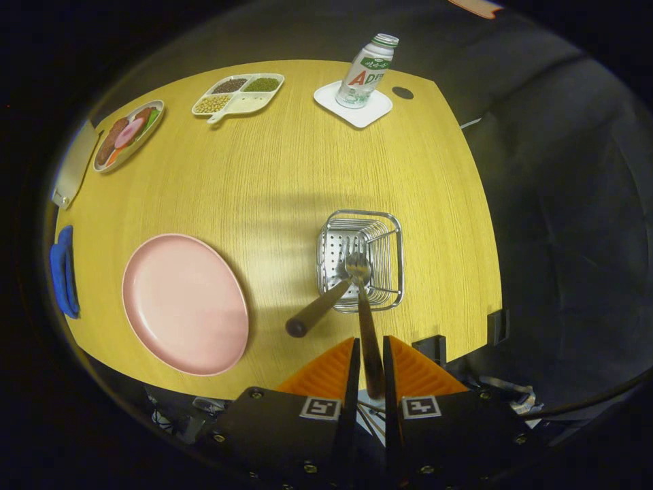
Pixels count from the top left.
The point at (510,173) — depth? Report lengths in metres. approximately 0.479 m
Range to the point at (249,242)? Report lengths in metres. approximately 0.291 m
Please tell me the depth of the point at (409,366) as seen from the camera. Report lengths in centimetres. approximately 9.4 cm
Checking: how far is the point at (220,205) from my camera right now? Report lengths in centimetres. approximately 29.3 cm
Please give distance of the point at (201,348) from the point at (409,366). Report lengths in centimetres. approximately 27.6 cm
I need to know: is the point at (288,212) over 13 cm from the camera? yep
